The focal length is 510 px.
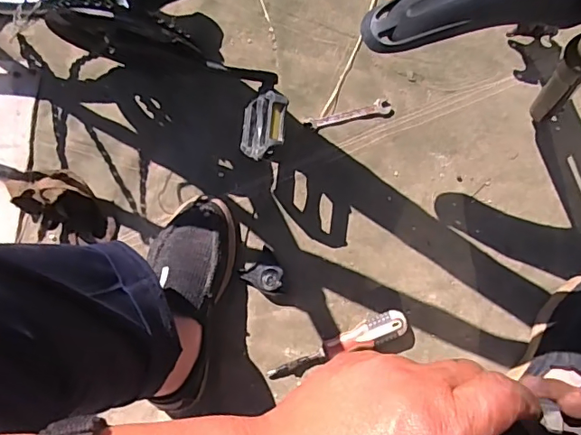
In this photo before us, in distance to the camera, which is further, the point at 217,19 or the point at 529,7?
the point at 217,19

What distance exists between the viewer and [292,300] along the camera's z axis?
2.238 feet

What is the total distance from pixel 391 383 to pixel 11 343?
0.223 metres

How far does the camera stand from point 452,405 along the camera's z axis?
0.218m

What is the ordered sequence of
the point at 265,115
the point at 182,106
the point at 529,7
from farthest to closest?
the point at 182,106, the point at 265,115, the point at 529,7

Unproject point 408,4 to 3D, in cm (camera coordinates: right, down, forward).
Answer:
(11.3, -20.3, 48.3)

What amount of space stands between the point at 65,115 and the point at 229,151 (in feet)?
0.723

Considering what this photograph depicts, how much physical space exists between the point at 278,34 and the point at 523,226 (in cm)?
42.6

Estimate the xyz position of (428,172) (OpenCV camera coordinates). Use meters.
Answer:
(0.190, -0.061, 0.694)

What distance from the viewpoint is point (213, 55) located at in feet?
2.245

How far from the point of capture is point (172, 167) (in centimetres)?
68.5

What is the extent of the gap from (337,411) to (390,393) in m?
0.025

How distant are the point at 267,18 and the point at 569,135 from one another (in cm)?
44.5

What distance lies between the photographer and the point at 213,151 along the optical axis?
0.683m

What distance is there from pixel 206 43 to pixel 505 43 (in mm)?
410

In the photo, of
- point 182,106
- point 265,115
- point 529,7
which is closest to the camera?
point 529,7

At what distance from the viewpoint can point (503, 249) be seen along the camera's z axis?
692 mm

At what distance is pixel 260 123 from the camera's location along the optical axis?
1.950 feet

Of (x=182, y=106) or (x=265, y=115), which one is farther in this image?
(x=182, y=106)

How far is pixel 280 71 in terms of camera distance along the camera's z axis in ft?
2.249

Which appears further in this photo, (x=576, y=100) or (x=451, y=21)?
(x=576, y=100)

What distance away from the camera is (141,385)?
19.86 inches

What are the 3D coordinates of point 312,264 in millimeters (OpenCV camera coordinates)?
(30, 64, 687)
